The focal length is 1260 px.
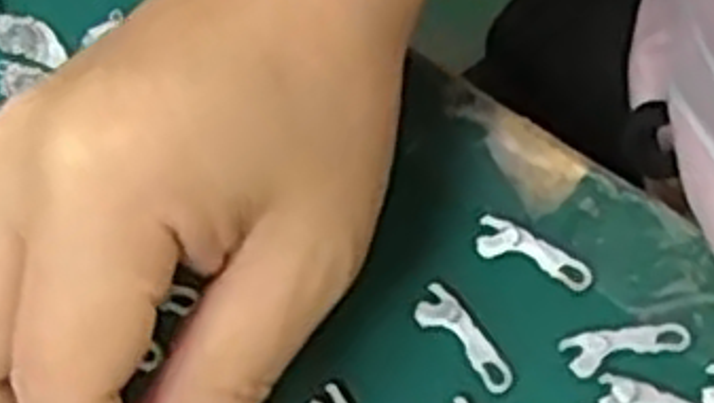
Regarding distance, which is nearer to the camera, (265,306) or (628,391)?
(265,306)

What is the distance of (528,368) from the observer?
284mm

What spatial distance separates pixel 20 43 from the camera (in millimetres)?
335

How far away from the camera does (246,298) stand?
0.24 meters

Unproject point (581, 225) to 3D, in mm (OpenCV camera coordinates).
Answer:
(53, 6, 297)

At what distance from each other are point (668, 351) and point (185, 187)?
0.12 meters

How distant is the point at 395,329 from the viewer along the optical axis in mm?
290

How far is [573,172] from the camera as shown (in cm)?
30.4

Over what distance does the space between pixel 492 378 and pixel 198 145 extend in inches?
3.90

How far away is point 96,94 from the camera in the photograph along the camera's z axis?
0.733 ft

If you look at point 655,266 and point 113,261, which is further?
point 655,266

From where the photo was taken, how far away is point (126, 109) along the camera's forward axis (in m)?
0.22

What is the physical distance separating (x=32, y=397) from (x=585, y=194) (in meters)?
0.14

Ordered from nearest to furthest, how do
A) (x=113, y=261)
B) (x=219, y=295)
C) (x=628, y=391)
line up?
(x=113, y=261)
(x=219, y=295)
(x=628, y=391)

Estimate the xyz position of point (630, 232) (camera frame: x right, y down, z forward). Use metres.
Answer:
(0.065, 0.007, 0.295)

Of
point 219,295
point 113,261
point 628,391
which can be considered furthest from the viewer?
point 628,391

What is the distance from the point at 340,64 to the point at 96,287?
62 millimetres

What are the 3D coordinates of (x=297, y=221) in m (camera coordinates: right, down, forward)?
(-0.011, 0.004, 0.235)

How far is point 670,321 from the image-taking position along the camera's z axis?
0.936 feet

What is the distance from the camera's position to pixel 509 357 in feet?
0.94

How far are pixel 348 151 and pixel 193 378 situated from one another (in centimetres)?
5.2

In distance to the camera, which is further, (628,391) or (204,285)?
(628,391)
